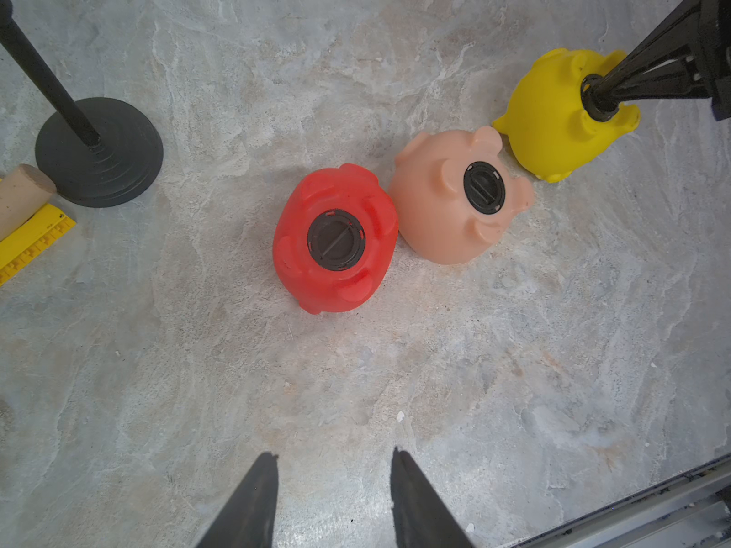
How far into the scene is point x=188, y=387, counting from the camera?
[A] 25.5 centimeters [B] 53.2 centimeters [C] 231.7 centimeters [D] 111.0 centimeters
[A]
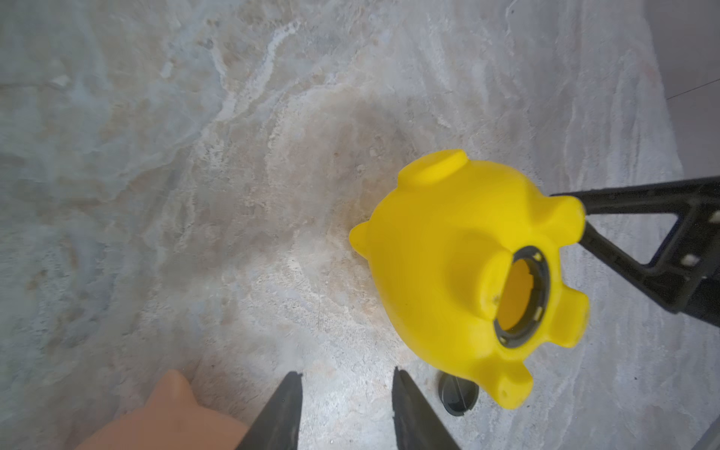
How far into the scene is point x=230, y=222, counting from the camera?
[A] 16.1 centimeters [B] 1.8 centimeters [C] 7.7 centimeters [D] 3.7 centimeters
[A]
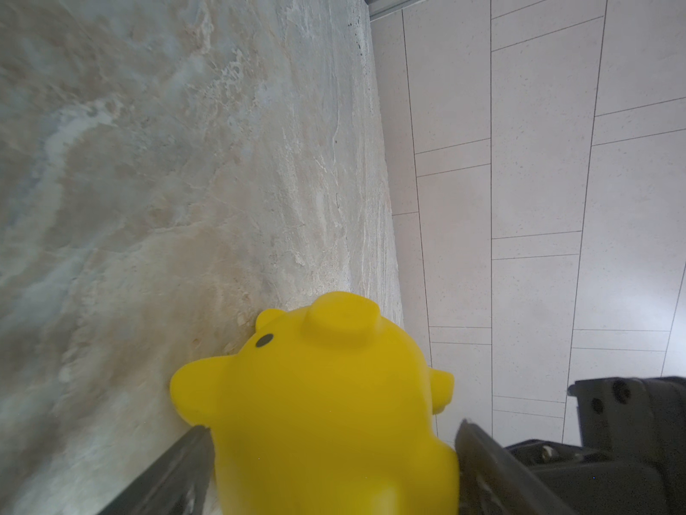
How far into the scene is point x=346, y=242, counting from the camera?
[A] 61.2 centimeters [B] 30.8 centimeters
[B]
